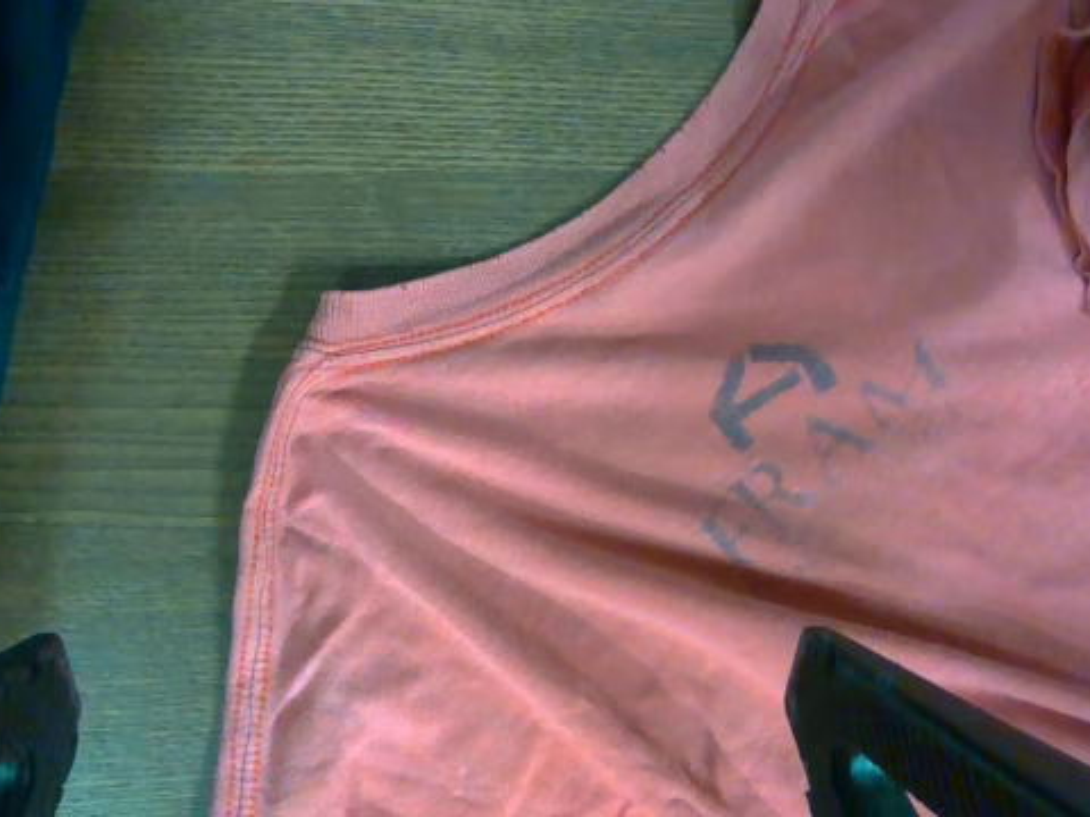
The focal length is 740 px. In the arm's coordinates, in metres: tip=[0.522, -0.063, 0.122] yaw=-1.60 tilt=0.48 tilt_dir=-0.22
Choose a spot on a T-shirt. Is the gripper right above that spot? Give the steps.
T-shirt: at (761, 416)
Spot straight below the gripper: (392, 528)
Gap right in the picture ≈ 0.117 m
Gap up in the picture ≈ 0.034 m
Picture right, in the arm's axes = (cos(yaw), sin(yaw)) = (cos(-1.60), sin(-1.60)) = (-0.029, -1.000)
Picture up, in the arm's axes = (-sin(yaw), cos(yaw)) = (1.000, -0.029)
Move = gap right * picture right + gap up * picture up = 0.117 * (-0.029, -1.000) + 0.034 * (1.000, -0.029) = (0.031, -0.118) m
Target = tip + move = (0.522, -0.063) + (0.031, -0.118) = (0.553, -0.181) m
Distance to move = sqrt(0.031^2 + (-0.118)^2) = 0.122 m
Lined up (within 0.02 m)? 0.122 >= 0.02, so no
